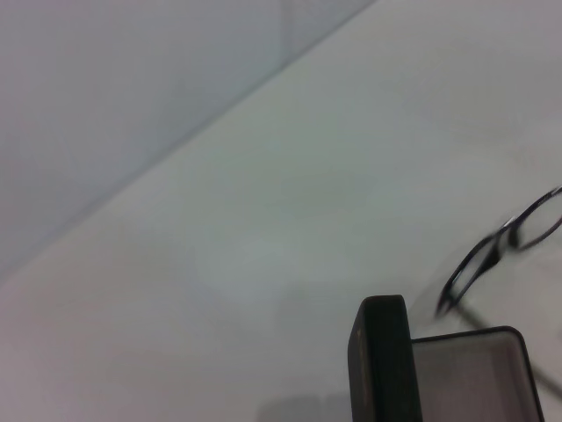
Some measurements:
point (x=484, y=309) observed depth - 0.363 m
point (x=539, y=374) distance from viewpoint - 0.332 m
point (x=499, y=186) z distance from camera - 0.441 m
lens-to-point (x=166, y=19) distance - 0.402 m
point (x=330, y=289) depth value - 0.378 m
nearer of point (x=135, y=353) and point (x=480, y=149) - Point (x=135, y=353)
